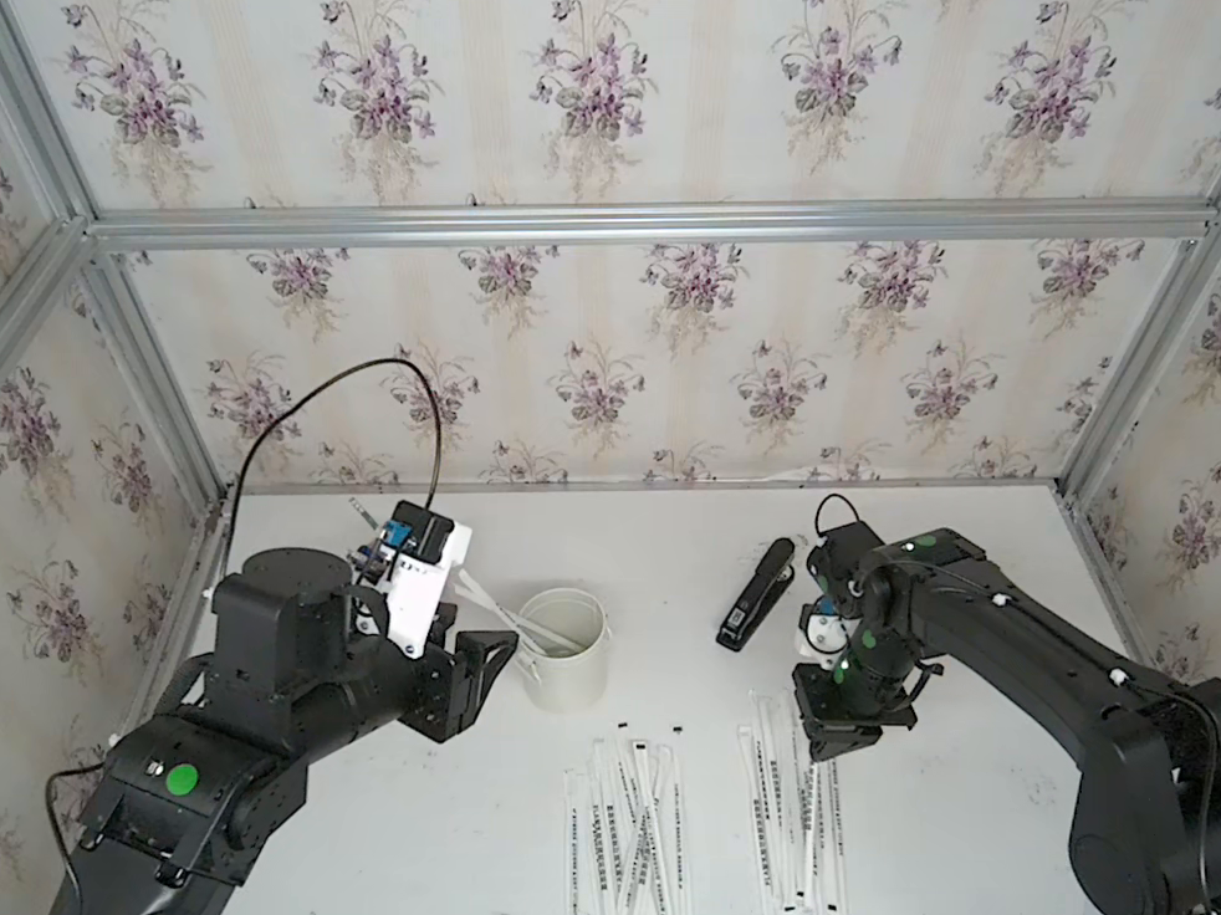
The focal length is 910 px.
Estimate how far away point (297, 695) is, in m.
0.480
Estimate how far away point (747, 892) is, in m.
0.879
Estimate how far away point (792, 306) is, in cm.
108.4
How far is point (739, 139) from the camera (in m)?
0.940
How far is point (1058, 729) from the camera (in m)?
0.554
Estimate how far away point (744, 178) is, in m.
0.971
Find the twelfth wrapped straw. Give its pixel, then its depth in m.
(596, 744), 0.986 m
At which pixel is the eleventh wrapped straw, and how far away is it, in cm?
(678, 772), 95.7 cm
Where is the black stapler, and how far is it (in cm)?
(766, 587), 108.5 cm
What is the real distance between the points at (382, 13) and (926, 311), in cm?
67.1
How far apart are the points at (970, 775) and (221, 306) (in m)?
0.988
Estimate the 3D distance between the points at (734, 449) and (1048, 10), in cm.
58.2
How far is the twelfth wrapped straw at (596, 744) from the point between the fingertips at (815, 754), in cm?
23.9
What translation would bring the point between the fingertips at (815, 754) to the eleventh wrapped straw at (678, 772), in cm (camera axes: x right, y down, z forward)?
-12.8, 3.5, 7.4
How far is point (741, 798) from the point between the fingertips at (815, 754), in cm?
10.5
